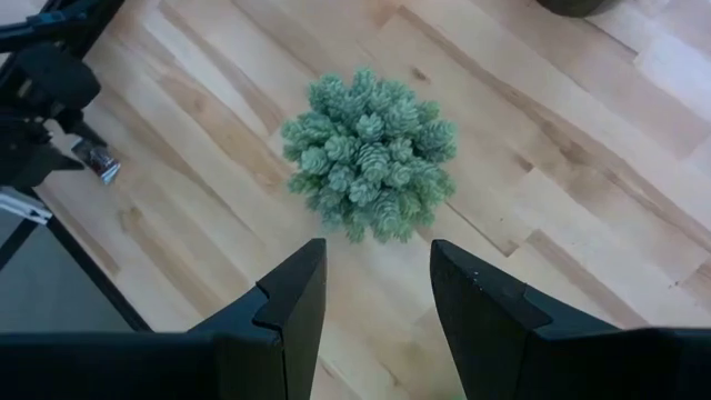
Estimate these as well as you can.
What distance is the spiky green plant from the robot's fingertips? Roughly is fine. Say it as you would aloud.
seventeen centimetres
